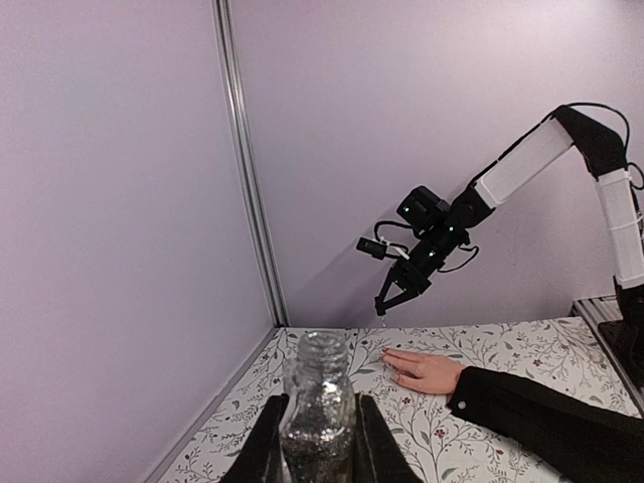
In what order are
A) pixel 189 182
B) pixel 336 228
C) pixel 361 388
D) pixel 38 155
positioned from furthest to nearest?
pixel 336 228 → pixel 189 182 → pixel 361 388 → pixel 38 155

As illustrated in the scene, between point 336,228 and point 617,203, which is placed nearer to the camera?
point 617,203

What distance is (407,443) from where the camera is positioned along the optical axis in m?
0.414

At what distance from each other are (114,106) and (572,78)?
0.836 meters

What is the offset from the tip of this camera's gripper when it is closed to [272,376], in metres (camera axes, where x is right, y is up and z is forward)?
(-0.091, -0.220, 0.531)

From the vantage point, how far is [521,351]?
538 mm

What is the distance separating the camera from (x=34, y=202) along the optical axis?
307mm

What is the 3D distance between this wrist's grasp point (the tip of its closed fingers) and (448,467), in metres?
0.398

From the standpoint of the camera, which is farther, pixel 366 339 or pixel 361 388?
pixel 366 339

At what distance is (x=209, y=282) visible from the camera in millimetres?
633

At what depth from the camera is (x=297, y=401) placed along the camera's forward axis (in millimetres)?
78

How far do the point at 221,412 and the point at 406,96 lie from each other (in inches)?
27.38

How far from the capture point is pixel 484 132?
0.611m

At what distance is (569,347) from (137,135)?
33.10 inches

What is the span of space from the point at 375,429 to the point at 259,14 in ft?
2.686

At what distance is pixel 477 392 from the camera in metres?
0.437

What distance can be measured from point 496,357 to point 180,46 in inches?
33.13

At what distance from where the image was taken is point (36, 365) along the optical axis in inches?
11.25

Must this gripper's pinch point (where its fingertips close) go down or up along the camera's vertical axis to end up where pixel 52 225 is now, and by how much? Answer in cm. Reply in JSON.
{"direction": "up", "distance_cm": 6.5}

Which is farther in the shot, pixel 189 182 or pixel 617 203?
pixel 189 182

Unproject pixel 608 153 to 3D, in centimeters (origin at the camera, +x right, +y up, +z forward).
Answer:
(40.9, 11.8, 35.5)

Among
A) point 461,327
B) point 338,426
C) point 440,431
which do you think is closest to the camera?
point 338,426

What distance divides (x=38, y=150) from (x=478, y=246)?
782mm

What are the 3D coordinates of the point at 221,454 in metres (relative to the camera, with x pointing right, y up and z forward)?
(-0.148, -0.333, 0.438)

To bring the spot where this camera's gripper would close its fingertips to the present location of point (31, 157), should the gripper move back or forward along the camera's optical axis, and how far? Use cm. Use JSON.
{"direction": "forward", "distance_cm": 20.8}

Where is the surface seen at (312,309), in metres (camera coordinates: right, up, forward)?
(-0.016, -0.183, 0.851)

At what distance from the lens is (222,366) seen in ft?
2.090
